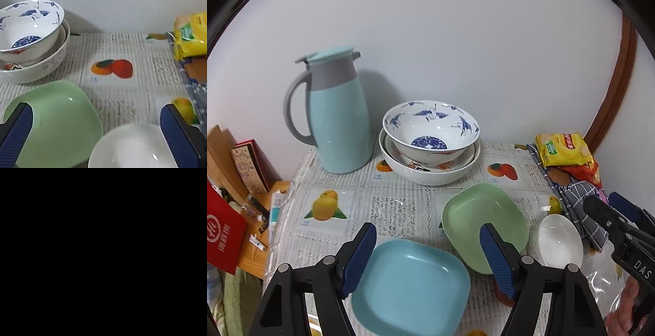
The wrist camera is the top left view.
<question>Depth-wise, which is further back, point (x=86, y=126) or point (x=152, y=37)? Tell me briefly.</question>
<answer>Of the pair point (x=86, y=126) and point (x=152, y=37), the one farther out is point (x=152, y=37).</answer>
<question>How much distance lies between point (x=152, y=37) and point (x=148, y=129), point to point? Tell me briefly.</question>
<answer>distance from point (x=152, y=37) to point (x=148, y=129) is roughly 0.272 m</answer>
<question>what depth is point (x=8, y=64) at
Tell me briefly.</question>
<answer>The distance between the lens and point (x=8, y=64) is 0.343 m.</answer>
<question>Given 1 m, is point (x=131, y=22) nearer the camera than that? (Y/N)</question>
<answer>Y</answer>
